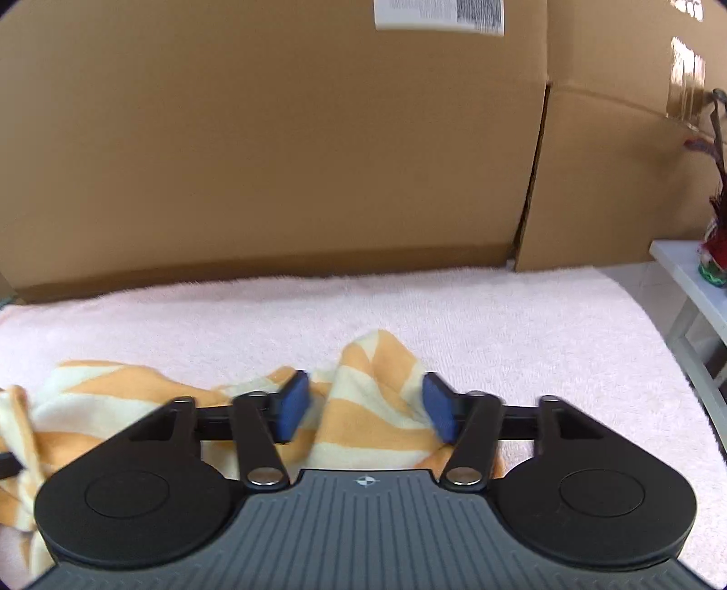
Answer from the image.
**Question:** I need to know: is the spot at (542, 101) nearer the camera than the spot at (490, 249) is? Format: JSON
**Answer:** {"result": true}

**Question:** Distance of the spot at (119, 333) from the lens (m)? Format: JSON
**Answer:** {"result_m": 0.243}

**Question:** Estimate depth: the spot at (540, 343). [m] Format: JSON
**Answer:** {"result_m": 0.211}

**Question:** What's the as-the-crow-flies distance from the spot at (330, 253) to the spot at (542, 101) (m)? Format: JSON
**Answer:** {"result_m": 0.214}

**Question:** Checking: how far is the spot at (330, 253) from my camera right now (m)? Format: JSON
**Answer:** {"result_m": 0.290}

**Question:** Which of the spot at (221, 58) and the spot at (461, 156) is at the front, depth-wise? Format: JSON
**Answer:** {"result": "spot at (221, 58)"}

